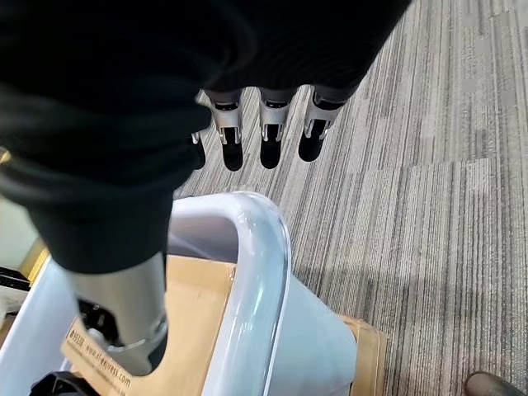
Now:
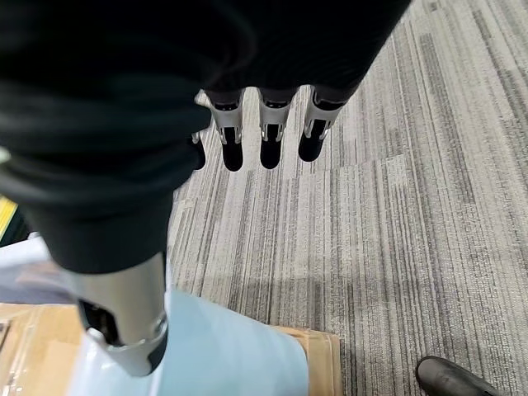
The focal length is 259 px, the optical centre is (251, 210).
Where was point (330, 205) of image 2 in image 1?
[395, 204]
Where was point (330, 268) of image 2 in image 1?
[386, 268]
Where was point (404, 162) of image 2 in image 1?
[488, 166]
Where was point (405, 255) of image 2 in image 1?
[474, 266]
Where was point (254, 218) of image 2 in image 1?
[311, 209]
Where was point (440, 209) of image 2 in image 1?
[523, 222]
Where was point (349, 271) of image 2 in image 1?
[407, 273]
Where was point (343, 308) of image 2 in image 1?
[395, 310]
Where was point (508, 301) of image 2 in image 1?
out of view
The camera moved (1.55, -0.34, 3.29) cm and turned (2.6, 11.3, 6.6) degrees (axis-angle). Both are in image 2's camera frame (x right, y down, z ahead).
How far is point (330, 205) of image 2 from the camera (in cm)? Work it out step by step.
Same point in image 1: (395, 204)
Lens distortion: small
With the camera's turn undone = (395, 204) rotated by (-2.6, -11.3, -6.6) degrees = (333, 203)
Shift in x = 333 - 330 = 3 px, too small to triangulate
Depth by eye ≈ 58.9 cm
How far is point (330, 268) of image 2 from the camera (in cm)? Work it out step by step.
Same point in image 1: (386, 268)
Lens distortion: small
With the camera's turn undone = (386, 268) rotated by (-2.6, -11.3, -6.6) degrees = (333, 263)
Shift in y = 263 - 268 = -5 px, too small to triangulate
Depth by eye ≈ 53.0 cm
